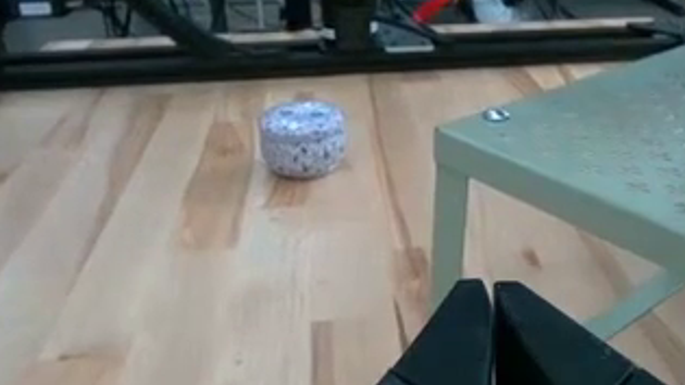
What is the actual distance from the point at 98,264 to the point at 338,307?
0.493 feet

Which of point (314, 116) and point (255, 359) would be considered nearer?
point (255, 359)

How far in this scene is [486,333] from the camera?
8.4cm

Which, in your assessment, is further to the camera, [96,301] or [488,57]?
[488,57]

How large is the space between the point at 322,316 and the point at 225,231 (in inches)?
4.46

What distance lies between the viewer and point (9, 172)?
55.7cm

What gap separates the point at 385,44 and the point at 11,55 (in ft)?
1.229

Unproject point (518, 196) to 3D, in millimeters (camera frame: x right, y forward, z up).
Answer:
(54, 211, -1)

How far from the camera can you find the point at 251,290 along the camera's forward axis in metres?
0.398

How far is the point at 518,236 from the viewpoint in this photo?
43.1cm

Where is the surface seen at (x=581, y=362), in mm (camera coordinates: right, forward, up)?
(26, 74, -18)

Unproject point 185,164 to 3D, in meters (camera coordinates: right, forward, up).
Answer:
(-0.115, 0.555, 0.021)

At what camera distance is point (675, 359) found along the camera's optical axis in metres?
0.319

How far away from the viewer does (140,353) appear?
14.04 inches

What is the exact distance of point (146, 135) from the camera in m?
0.610

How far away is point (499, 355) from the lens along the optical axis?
0.090m

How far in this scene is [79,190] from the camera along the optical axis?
52.6 cm

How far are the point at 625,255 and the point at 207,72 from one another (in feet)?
1.551

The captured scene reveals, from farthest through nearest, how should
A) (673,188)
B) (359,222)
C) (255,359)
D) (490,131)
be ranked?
(359,222), (255,359), (490,131), (673,188)

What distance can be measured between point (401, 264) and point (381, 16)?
41.7 centimetres

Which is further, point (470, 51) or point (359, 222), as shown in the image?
point (470, 51)

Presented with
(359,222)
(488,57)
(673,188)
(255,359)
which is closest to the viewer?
(673,188)

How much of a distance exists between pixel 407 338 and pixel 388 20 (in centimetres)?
48.9
